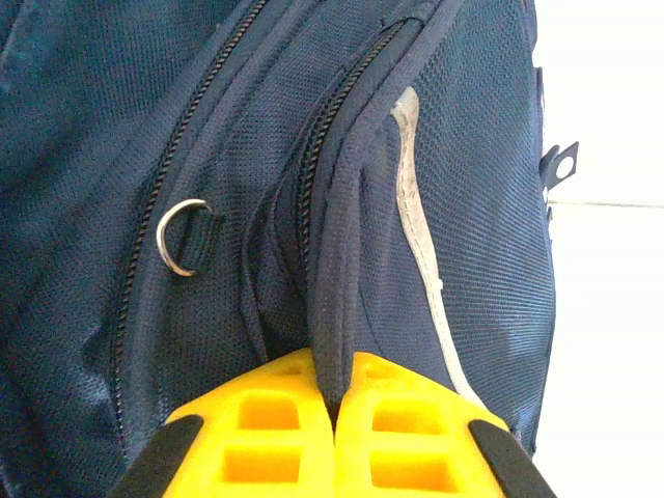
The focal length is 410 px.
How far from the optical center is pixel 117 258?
0.09 m

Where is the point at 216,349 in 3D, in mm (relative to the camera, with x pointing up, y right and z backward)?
(-22, -25, -89)

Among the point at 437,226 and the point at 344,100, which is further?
the point at 437,226

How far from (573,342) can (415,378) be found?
0.69 meters

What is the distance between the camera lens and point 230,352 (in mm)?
89

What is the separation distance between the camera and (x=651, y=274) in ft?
2.09

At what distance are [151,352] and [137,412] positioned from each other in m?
0.01

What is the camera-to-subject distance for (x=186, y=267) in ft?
0.28

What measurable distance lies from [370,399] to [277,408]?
1.7 centimetres

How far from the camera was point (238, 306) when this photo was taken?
8.9cm

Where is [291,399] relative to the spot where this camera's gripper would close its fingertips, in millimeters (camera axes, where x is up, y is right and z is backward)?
(3, -8, 24)

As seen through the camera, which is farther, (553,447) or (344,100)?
(553,447)

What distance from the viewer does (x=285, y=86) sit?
93 mm

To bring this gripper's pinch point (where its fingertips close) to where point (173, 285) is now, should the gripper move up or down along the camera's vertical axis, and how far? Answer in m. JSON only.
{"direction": "up", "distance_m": 0.021}

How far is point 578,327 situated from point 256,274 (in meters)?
0.71

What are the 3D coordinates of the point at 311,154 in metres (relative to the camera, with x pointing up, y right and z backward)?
(0.018, -0.004, -0.076)

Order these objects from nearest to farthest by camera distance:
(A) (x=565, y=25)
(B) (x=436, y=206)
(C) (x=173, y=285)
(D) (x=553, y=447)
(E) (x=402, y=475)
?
(E) (x=402, y=475) → (C) (x=173, y=285) → (B) (x=436, y=206) → (A) (x=565, y=25) → (D) (x=553, y=447)

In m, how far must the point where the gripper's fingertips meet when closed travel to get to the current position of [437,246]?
0.05

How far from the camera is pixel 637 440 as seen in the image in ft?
1.81

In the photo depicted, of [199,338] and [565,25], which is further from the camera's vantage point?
[565,25]

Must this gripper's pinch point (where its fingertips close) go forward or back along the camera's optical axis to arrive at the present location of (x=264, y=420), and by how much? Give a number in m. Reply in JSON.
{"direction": "back", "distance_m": 0.022}

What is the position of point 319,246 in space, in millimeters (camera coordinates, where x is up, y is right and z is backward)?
(0, -2, -74)

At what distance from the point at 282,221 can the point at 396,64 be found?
39mm

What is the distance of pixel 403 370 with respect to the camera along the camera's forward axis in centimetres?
8.1

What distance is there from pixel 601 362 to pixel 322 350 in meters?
0.70

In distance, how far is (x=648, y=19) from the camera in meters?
0.43

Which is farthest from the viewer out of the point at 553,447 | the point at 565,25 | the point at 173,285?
the point at 553,447
